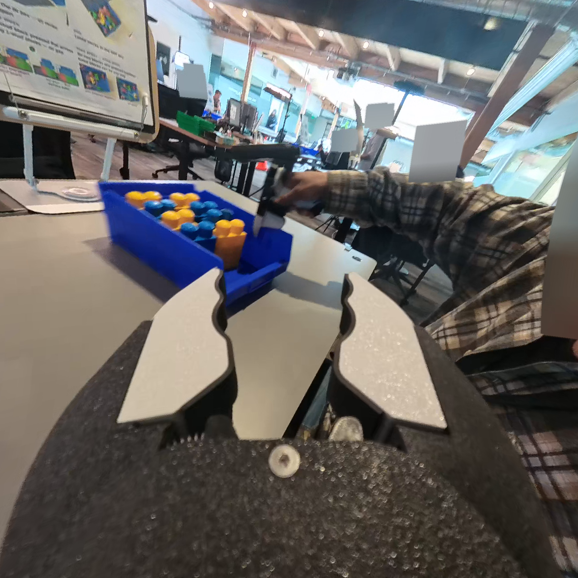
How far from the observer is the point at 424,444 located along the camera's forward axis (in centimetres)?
5.7

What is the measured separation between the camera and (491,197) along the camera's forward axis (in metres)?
0.404

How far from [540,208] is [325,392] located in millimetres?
419

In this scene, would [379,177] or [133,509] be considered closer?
[133,509]

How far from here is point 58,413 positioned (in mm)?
220

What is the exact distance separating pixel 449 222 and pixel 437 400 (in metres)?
0.460

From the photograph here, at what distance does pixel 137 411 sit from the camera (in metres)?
0.061

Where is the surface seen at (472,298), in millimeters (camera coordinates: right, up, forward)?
(266, -14, 364)

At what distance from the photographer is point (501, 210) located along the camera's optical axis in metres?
0.387

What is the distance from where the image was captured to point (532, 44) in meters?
2.746

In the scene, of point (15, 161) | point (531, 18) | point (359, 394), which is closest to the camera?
point (359, 394)

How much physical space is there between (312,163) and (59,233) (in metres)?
4.577

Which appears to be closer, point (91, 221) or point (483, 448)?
point (483, 448)

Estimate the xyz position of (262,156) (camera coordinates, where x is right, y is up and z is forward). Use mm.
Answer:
(-50, 246, 460)

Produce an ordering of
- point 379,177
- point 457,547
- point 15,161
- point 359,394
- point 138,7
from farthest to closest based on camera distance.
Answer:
point 15,161 > point 138,7 > point 379,177 > point 359,394 > point 457,547

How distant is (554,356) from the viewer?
25.0 cm

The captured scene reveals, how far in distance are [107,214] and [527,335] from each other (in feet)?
2.009

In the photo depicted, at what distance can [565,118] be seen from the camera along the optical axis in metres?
4.155

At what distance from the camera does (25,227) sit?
1.364ft

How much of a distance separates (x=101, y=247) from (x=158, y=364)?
18.88 inches

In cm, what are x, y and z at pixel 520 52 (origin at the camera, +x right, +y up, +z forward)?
(257.7, 264.1, 280.3)

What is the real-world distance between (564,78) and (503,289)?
7.214 metres

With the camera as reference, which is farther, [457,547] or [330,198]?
[330,198]
